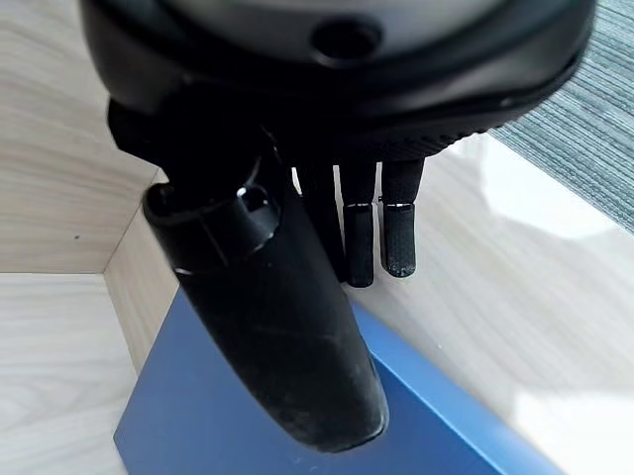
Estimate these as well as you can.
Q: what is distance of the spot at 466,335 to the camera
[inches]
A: 6.0 inches
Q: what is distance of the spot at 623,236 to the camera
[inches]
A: 5.0 inches
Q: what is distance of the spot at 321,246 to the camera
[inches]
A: 2.7 inches
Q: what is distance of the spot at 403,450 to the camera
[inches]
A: 4.4 inches
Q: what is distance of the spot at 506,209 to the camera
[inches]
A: 5.9 inches
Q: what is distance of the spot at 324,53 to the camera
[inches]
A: 1.8 inches
